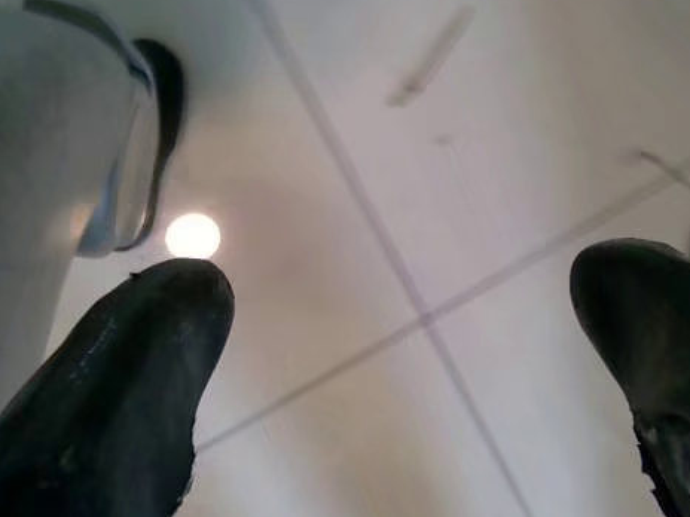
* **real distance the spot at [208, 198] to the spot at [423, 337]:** 30 centimetres.
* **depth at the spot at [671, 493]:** 8 centimetres.
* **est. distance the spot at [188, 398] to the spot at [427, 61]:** 59 centimetres.
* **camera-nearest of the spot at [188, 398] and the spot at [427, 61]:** The spot at [188, 398].
